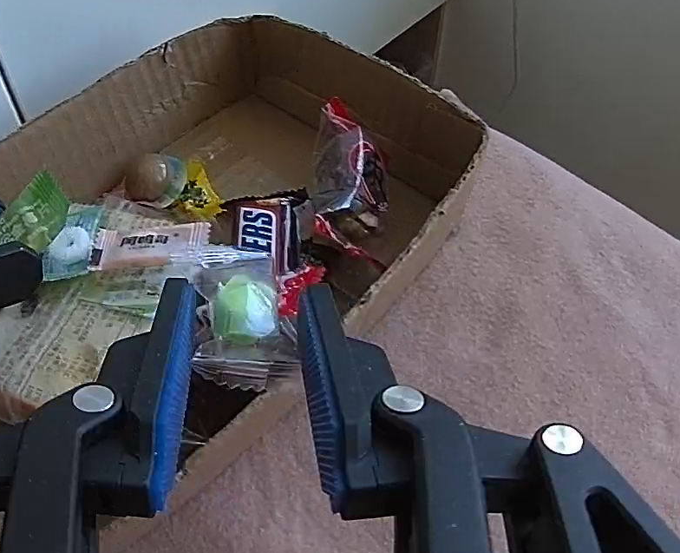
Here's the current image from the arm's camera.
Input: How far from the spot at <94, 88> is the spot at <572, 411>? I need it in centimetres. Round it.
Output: It's about 28cm.
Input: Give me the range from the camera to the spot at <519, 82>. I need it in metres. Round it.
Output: It's 0.69m away.
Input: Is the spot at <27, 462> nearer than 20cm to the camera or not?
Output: yes
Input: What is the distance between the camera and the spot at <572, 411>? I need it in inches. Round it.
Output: Its depth is about 9in.
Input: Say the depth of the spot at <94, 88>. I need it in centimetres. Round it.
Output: It's about 23cm away.
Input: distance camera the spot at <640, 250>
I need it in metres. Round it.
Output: That's 0.27m.
